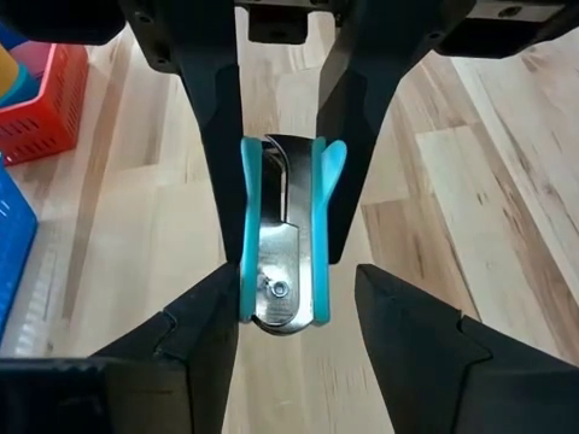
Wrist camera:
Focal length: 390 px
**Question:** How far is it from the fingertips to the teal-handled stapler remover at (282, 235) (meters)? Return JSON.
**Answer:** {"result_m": 0.018}

